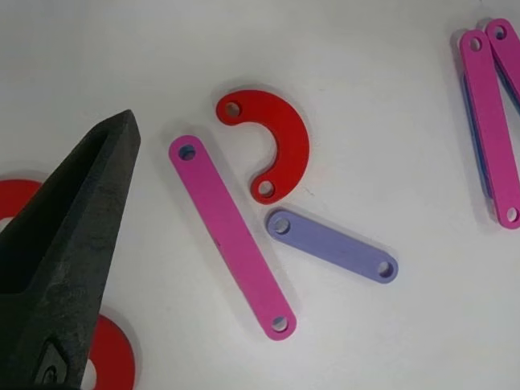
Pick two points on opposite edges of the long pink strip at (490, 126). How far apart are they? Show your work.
True size ≈ 13.0 cm
Endpoints: (470, 31), (512, 228)
Size in the image = √((512 - 470)² + (228 - 31)²) = 201 px
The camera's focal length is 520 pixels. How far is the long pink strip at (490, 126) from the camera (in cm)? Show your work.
Distance from the camera = focal length × true size / size in the image = 520 × 13.0 / 201 = 33.6 cm
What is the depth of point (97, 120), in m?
0.29
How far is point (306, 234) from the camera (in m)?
0.31
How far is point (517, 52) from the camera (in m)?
0.34
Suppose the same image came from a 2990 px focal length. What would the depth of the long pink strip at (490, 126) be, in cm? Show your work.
Distance from the camera = focal length × true size / size in the image = 2990 × 13.0 / 201 = 193.4 cm
